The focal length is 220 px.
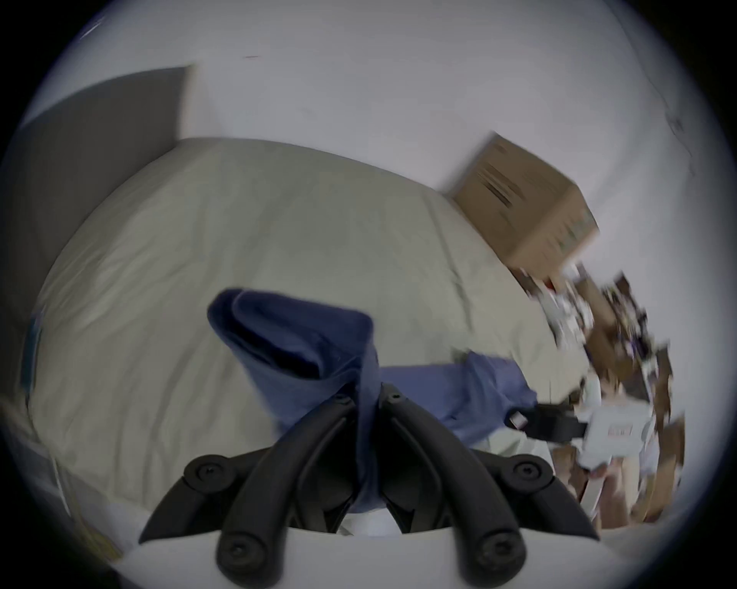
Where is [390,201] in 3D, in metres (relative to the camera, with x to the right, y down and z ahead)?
(0.079, -0.350, 0.759)

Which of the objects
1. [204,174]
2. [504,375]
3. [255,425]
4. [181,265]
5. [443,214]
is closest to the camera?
[255,425]

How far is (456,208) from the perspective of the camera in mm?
1095

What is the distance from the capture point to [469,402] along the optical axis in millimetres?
307

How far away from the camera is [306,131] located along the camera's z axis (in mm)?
780

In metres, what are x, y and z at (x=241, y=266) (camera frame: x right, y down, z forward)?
(-0.222, -0.051, 0.339)

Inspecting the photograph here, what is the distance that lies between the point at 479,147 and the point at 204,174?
4.235ft

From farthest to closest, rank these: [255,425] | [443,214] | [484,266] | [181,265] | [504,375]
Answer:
[443,214], [484,266], [504,375], [181,265], [255,425]

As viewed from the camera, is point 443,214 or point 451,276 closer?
point 451,276

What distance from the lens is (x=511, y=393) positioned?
0.338 meters

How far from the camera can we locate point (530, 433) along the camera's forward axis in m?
0.207

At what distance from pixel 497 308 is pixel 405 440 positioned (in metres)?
0.628

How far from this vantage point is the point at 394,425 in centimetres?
7.3

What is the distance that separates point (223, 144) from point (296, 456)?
112.3 cm

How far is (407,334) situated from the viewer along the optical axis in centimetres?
38.7

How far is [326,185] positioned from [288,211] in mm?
241

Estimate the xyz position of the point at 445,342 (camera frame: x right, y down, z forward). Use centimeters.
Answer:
(15.1, 9.2, 41.0)

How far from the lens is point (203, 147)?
0.597 metres

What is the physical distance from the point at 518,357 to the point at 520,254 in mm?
550

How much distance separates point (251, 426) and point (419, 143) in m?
1.224

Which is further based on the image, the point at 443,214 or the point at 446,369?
the point at 443,214

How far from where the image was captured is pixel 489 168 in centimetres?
91.8

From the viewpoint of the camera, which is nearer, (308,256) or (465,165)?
(308,256)
